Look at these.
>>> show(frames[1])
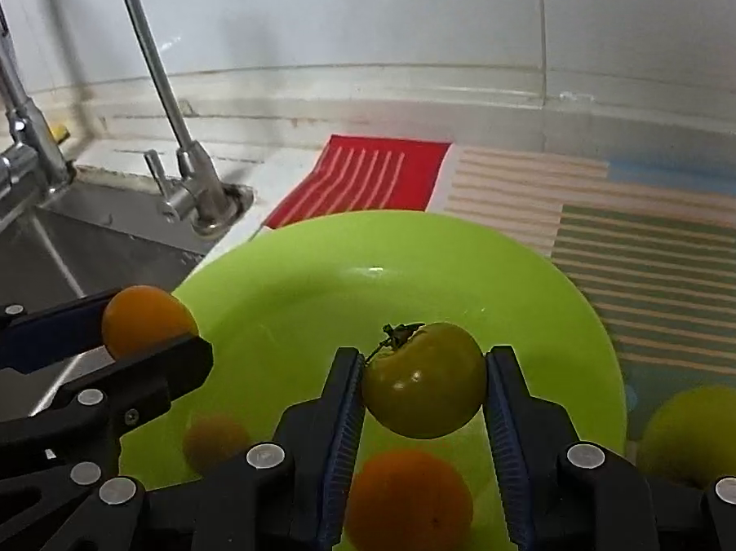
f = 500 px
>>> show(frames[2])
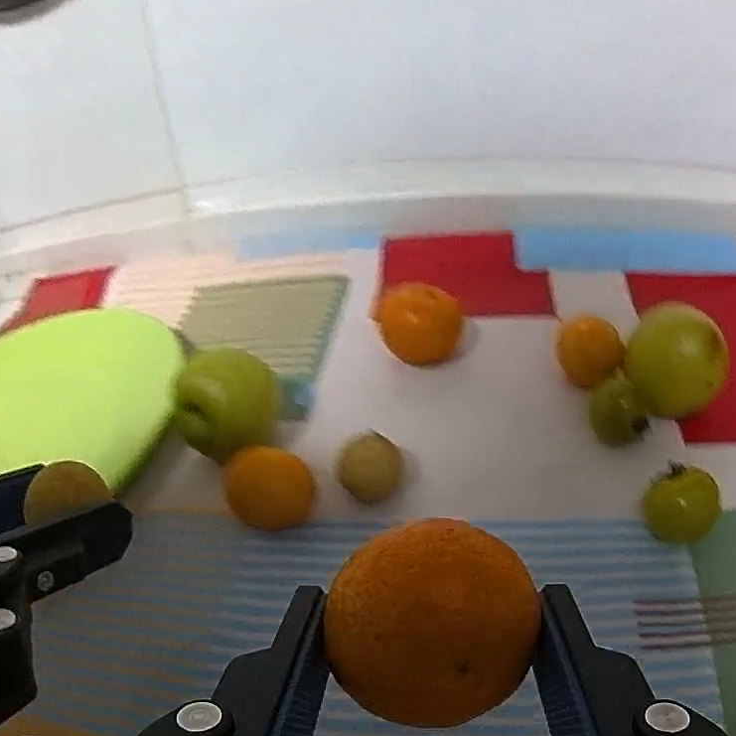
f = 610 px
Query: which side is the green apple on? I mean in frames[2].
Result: Left.
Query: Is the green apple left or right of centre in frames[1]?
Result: Right.
